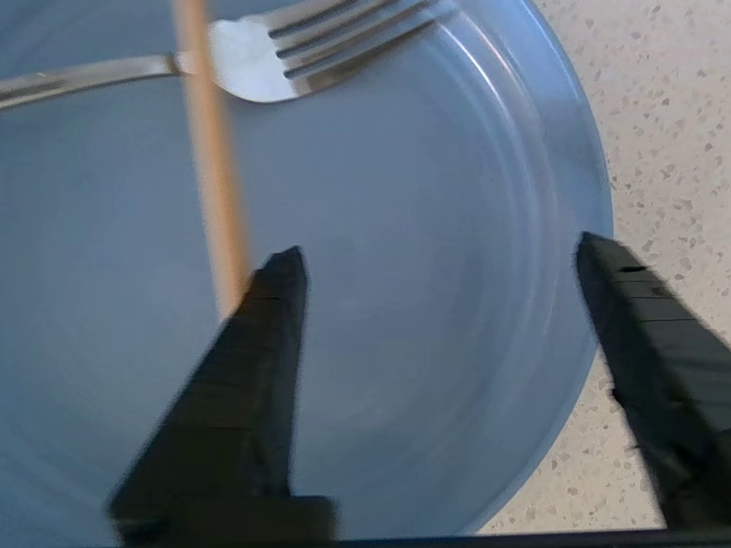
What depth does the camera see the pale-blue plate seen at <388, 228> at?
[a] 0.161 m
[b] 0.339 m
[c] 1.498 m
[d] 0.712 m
[a]
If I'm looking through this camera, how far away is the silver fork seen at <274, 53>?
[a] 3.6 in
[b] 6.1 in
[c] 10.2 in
[b]
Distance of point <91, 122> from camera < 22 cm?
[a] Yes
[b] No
[a]
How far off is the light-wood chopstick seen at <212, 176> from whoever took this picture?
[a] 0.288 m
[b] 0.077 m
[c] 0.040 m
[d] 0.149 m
[d]
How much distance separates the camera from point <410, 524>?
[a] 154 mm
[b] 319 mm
[a]
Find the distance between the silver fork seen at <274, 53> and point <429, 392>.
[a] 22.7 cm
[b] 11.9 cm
[b]
